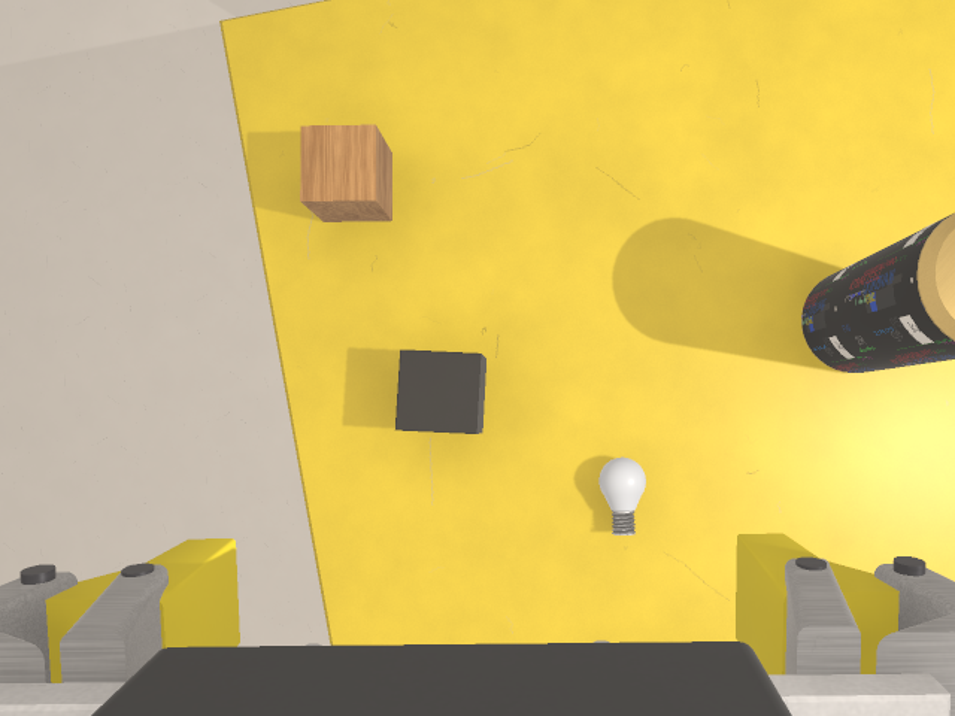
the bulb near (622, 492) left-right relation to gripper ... Right
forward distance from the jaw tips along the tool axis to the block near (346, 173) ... 23.9 centimeters
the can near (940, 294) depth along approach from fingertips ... 13.1 centimeters
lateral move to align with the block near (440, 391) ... Left 3.7 centimeters
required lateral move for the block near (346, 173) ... Left
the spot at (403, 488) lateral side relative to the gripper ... Left
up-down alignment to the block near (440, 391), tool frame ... Up 0.7 centimeters
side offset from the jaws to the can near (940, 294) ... Right 14.9 centimeters
